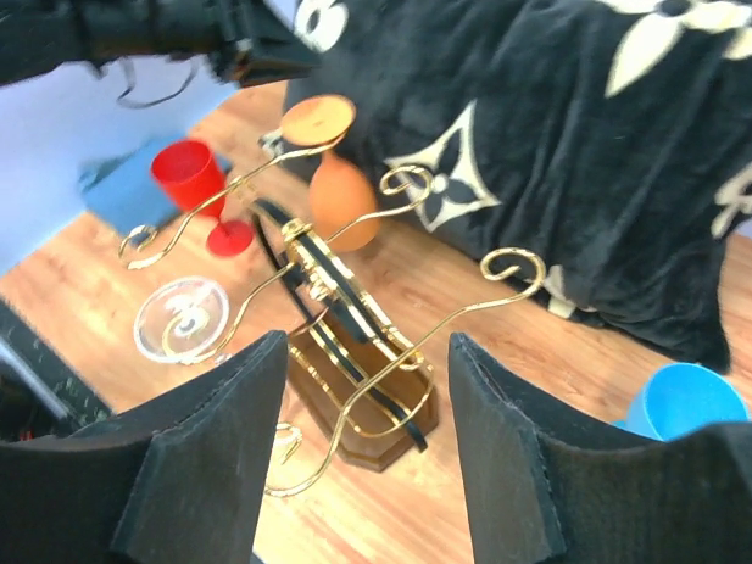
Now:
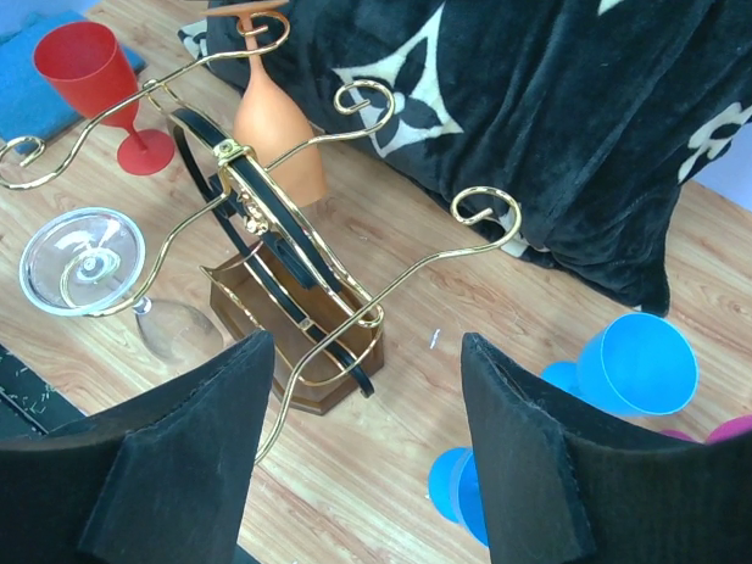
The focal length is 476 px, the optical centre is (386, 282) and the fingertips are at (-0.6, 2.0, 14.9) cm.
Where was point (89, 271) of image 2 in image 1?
[184, 327]
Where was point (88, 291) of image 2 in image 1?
[182, 344]
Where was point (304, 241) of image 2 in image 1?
[355, 301]
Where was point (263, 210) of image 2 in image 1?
[322, 277]
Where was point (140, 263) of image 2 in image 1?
[224, 321]
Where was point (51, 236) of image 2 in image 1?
[159, 300]
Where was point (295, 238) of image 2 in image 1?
[348, 298]
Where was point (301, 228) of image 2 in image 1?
[353, 289]
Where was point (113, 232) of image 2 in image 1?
[205, 296]
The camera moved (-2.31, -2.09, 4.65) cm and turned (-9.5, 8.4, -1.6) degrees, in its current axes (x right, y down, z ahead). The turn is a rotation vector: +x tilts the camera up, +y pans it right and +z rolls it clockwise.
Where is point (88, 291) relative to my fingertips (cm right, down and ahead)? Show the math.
In image 1: (182, 344)
Lens distortion: small
With the camera's turn undone = (182, 344) rotated by (9.5, -8.4, 1.6) degrees = (94, 259)
Shift in y = 259 − 291 = -32 px
Pixels from centre = 259 − 282 = -23 px
Depth = (focal length × move down − pixels from centre × move ahead) / shift = (476 × (-2.09) − (-23) × 4.65) / (-32) = (-994.84 − (-106.95)) / (-32) = -887.89 / (-32) = 27.7 cm
Right of the camera ≈ -17.5 cm
Down from the camera ≈ 0.6 cm
From the fingertips = (right, down, depth) − fingertips = (-17.5, 0.6, 27.7) − (-0.6, 2.0, 14.9) = (-16.9, -1.4, 12.8) cm
Between the fingers? no
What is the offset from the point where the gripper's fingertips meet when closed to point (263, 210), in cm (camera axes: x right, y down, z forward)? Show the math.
In image 1: (322, 277)
Lens distortion: small, but the shift is too small to rely on once the turn is undone
Depth by eye ≈ 29.7 cm
Right of the camera = (x − centre x) × depth / focal length = (263 − 386) × 29.7 / 476 = -7.7 cm
Down from the camera = (y − centre y) × depth / focal length = (210 − 282) × 29.7 / 476 = -4.5 cm
From the fingertips = (right, down, depth) − fingertips = (-7.7, -4.5, 29.7) − (-0.6, 2.0, 14.9) = (-7.1, -6.5, 14.8) cm
Between the fingers? no
